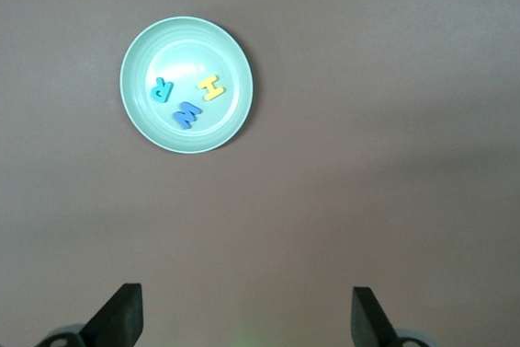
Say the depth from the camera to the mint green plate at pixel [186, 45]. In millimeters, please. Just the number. 533
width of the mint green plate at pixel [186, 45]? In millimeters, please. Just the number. 201
